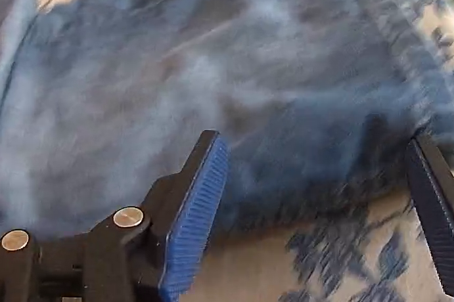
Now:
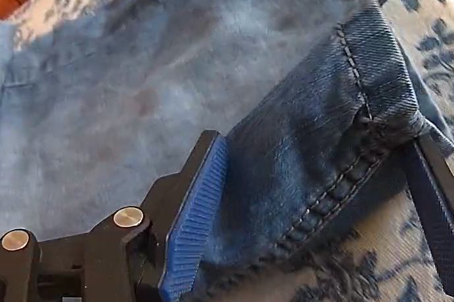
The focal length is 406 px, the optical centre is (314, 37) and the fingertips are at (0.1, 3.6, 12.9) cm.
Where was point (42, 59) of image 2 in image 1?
[66, 21]
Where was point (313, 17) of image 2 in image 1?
[331, 13]
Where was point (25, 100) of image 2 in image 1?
[45, 55]
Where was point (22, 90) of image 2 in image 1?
[42, 46]
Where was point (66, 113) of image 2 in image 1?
[85, 72]
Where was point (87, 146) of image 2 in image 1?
[105, 101]
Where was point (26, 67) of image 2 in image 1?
[49, 27]
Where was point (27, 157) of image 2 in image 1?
[40, 105]
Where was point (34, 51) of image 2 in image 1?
[58, 13]
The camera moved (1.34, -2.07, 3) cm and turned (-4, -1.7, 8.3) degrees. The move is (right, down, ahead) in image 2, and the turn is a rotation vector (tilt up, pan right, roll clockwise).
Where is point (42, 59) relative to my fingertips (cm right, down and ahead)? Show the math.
Match in image 1: (66, 21)
Lens distortion: too large to triangulate
Estimated depth: about 25.6 cm
Right of the camera: about -20.6 cm
Down from the camera: about 1.7 cm
From the fingertips = (right, down, depth) - fingertips = (-20.6, 1.7, 25.6) - (0.1, 3.6, 12.9) = (-20.7, -1.9, 12.7) cm
Is that point where the fingertips would close? no
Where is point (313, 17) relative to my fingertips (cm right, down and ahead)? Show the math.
Match in image 1: (331, 13)
Lens distortion: small
With the camera's turn undone = (331, 13) rotated by (4, 1.7, -8.3) degrees = (337, -19)
Parallax in y = -19 - 17 = -36 px
Pixels from centre = -19 - 37 = -56 px
Depth = (focal length * move down - pixels from centre * move ahead) / parallax = (406 * (-2.07) - (-56) * 3) / (-36) = (-840.42 - (-168)) / (-36) = -672.42 / (-36) = 18.7 cm
Right of the camera = (x - centre x) * depth / focal length = (313 - 314) * 18.7 / 406 = 0.0 cm
Down from the camera = (y - centre y) * depth / focal length = (17 - 37) * 18.7 / 406 = -0.9 cm
From the fingertips = (right, down, depth) - fingertips = (0.0, -0.9, 18.7) - (0.1, 3.6, 12.9) = (-0.1, -4.5, 5.8) cm
Is that point where the fingertips would close? no
